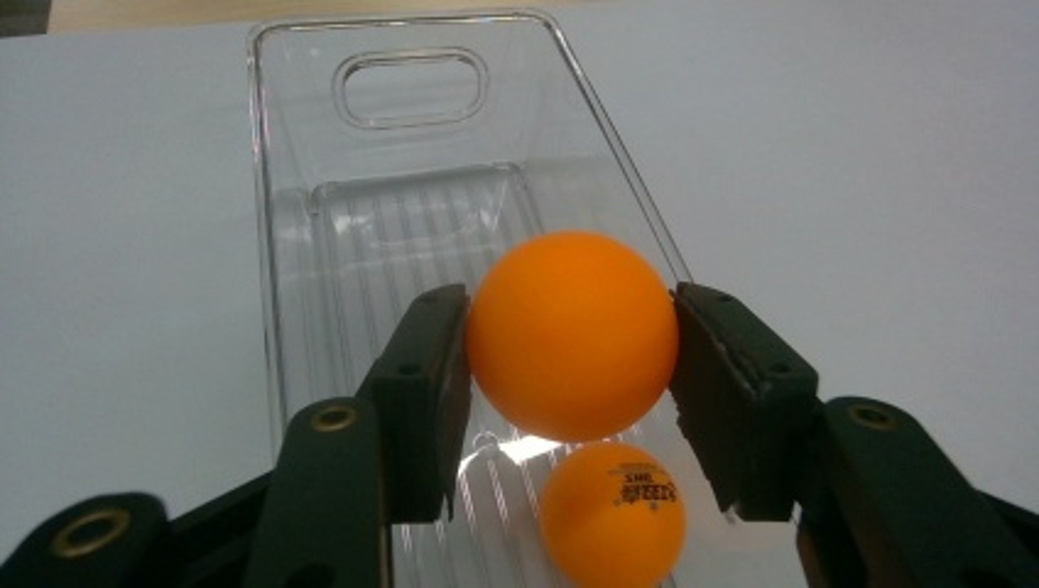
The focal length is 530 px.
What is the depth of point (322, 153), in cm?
21.0
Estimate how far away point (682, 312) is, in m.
0.090
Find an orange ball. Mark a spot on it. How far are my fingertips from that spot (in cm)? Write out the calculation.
Where the fingertips would meet: at (568, 324), depth ~ 11.2 cm
Orange ball: at (572, 329), depth ~ 8.3 cm
Ahead = object depth - fingertip depth = 8.3 - 11.2 = -2.9 cm
Right of the fingertips ~ -0.2 cm
Down from the fingertips ~ -0.1 cm
Total distance = sqrt(ahead**2 + right**2 + down**2) = sqrt((-2.9)**2 + (-0.2)**2 + (-0.1)**2) = 2.9 cm
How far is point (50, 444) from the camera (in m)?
0.163
